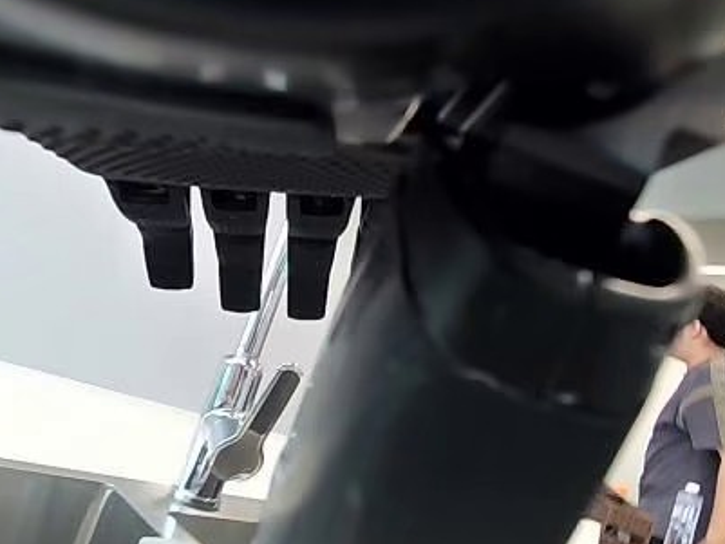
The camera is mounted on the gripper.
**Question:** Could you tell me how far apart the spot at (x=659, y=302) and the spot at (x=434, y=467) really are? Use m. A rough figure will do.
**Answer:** 0.03

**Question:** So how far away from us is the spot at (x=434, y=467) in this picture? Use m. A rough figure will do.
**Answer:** 0.06

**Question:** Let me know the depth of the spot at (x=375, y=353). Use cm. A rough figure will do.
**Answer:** 6

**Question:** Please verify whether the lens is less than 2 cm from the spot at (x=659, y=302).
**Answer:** no

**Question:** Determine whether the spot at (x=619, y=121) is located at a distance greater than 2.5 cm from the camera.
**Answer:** yes

